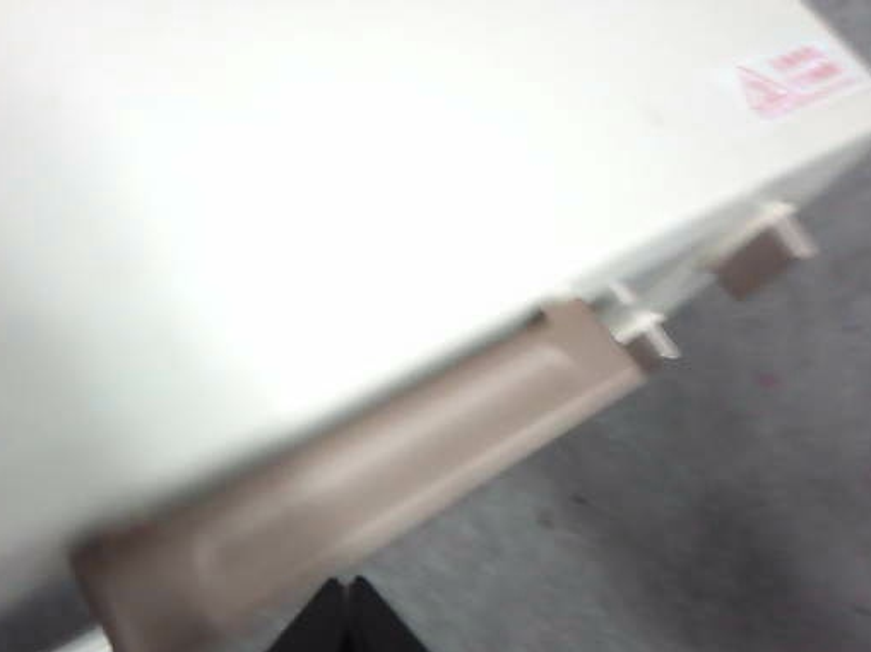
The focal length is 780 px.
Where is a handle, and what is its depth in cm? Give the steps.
Pixel: (370, 473)
Edge pixels: (334, 425), (391, 539)
Apparent span = sqrt((391 - 334)**2 + (539 - 425)**2) = 127 px
Actual span ~ 2.7 cm
Depth = focal length * actual span / apparent span = 780 * 2.7 / 127 = 16.6 cm
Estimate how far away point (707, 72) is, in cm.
22.2
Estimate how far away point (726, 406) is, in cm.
45.8
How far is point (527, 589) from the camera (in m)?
0.376
